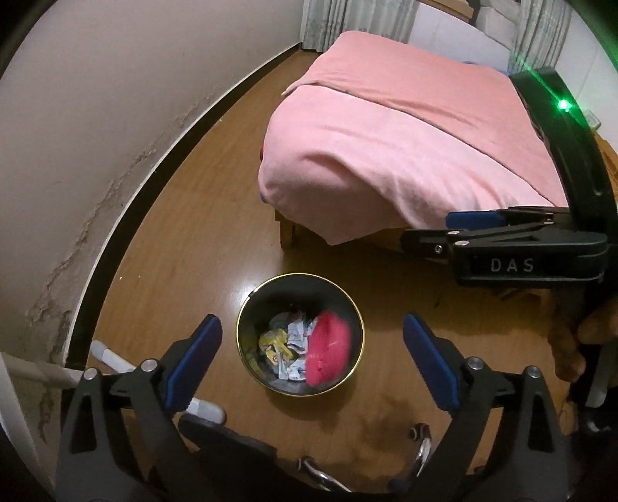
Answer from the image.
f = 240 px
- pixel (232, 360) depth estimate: 57.8 centimetres
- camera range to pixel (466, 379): 6.5 centimetres
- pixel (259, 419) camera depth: 51.1 centimetres
